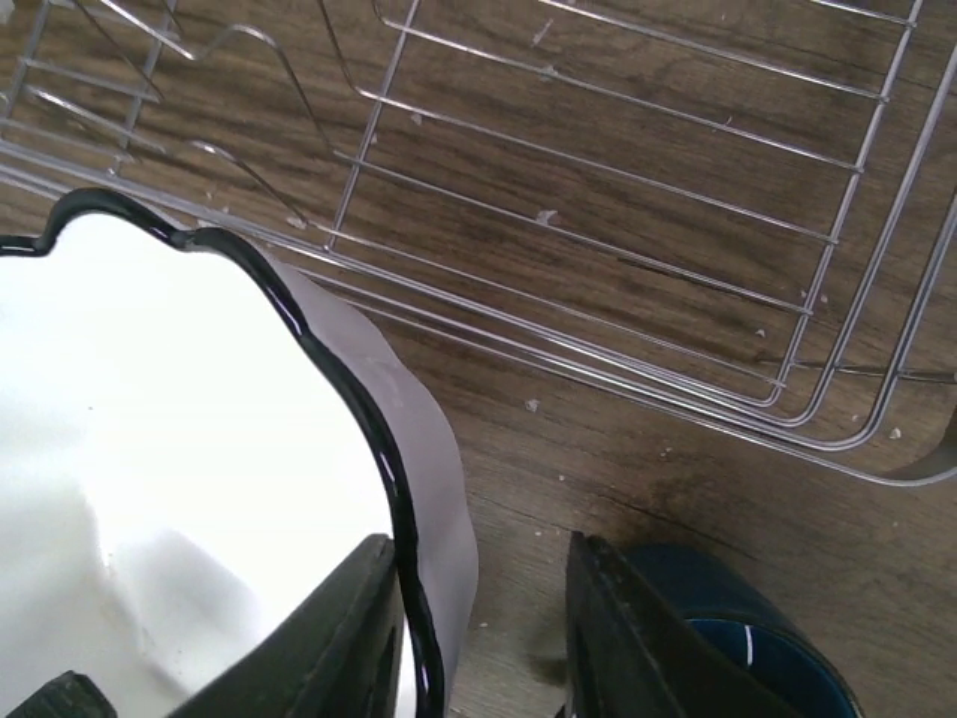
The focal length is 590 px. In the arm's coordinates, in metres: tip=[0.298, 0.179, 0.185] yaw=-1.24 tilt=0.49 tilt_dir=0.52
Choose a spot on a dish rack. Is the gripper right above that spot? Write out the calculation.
Dish rack: pixel (682, 208)
Where the gripper would land: (521, 452)
Offset right in the picture ~ 0.071 m
Offset up in the picture ~ 0.109 m
Picture right, in the arm's axes = (cos(yaw), sin(yaw)) = (cos(-1.24), sin(-1.24)) = (0.325, -0.946)
Picture up, in the arm's axes = (-sin(yaw), cos(yaw)) = (0.946, 0.325)
Move = offset right * picture right + offset up * picture up = 0.071 * (0.325, -0.946) + 0.109 * (0.946, 0.325) = (0.126, -0.032) m
New position = tip + move = (0.298, 0.179) + (0.126, -0.032) = (0.424, 0.147) m
Length of the move = sqrt(0.126**2 + (-0.032)**2) = 0.130 m
Lined up (within 0.02 m)? 0.130 >= 0.02, so no
